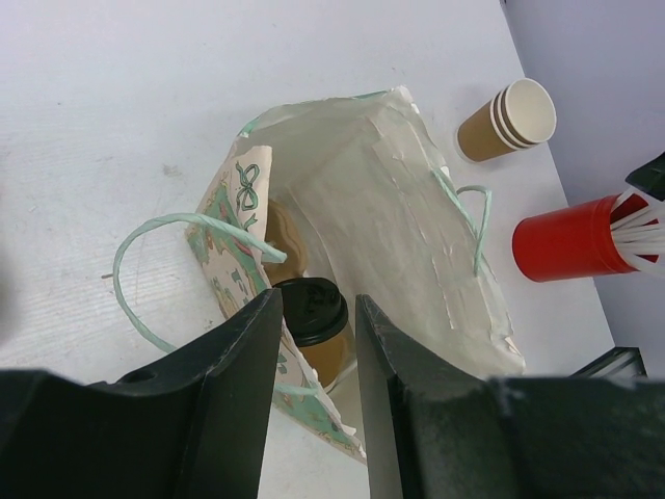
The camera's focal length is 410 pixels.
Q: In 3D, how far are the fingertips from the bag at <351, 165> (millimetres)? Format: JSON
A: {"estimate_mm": 204}
